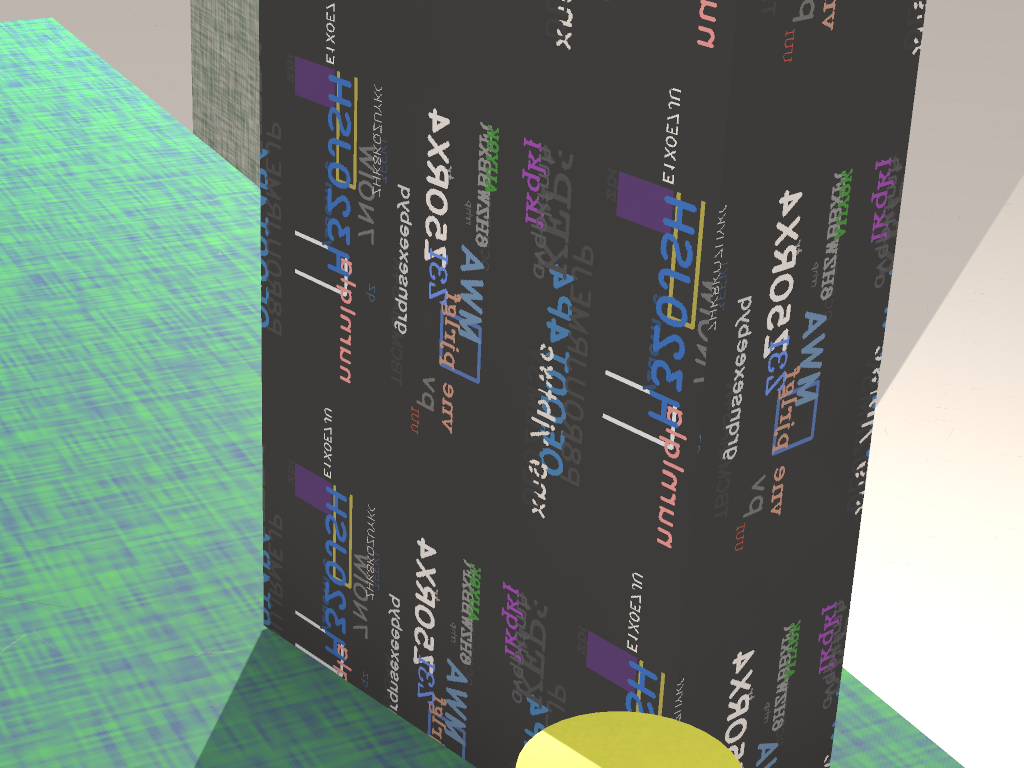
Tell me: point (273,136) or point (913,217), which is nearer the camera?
Point (273,136).
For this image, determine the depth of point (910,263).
320.8 centimeters.
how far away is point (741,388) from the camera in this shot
42.2 centimeters.
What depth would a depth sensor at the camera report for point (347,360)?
50.1 centimeters.
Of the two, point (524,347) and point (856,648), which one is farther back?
Point (856,648).
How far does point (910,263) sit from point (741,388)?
285.2 centimeters.
